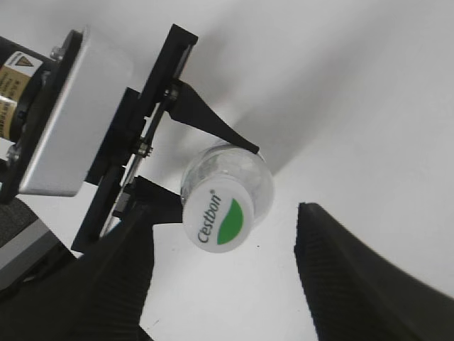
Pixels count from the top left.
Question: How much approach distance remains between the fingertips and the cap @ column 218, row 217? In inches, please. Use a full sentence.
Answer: Counting only the direction the gripper points, the cap @ column 218, row 217 is ahead of the jaw tips by 1.0 inches.

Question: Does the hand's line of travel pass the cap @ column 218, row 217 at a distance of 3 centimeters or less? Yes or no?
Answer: Yes.

